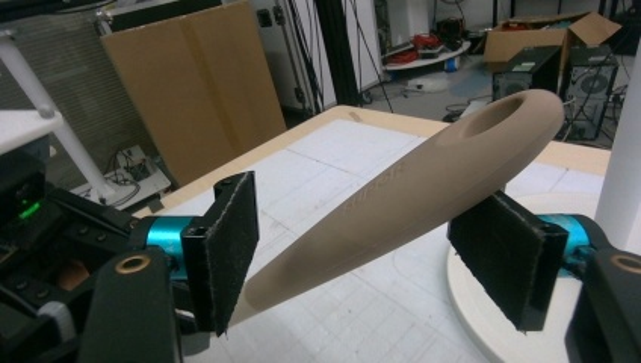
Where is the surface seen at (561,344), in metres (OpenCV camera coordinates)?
(0.154, 0.103, 0.207)

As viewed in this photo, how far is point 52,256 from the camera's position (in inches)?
6.54

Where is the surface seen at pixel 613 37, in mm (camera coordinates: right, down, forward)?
(1869, -925, 2081)

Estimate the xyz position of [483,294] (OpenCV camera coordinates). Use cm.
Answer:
(12.4, 8.5, 24.8)

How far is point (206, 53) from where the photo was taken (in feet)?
5.596

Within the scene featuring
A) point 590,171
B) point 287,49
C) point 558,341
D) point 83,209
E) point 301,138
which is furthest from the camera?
point 287,49

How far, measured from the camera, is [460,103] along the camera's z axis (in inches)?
83.54

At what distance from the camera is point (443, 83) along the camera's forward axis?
2459 millimetres

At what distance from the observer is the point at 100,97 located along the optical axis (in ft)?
6.945

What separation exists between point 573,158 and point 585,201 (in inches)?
4.67

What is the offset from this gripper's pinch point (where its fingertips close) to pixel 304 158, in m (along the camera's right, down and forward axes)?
(-0.033, -0.048, 0.425)

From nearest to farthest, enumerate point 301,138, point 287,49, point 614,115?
point 301,138 → point 614,115 → point 287,49

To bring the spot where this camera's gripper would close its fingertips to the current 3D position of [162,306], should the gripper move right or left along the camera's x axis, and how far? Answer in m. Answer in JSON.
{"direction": "left", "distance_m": 0.035}

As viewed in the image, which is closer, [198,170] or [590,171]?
[590,171]

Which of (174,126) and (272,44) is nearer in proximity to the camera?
(174,126)

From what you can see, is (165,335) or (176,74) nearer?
(165,335)

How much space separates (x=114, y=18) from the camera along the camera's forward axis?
163.5 cm

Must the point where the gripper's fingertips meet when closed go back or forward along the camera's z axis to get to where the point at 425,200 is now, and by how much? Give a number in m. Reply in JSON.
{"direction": "back", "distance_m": 0.021}

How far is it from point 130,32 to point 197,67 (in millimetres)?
322

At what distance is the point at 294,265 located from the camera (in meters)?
0.117

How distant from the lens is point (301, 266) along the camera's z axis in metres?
0.114

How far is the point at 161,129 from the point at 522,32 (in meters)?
2.284

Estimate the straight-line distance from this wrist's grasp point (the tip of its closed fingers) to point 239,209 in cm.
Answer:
3.8

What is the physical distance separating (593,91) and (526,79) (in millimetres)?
275

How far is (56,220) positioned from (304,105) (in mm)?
2101

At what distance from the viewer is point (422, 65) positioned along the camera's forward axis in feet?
8.900

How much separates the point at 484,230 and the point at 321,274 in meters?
0.054
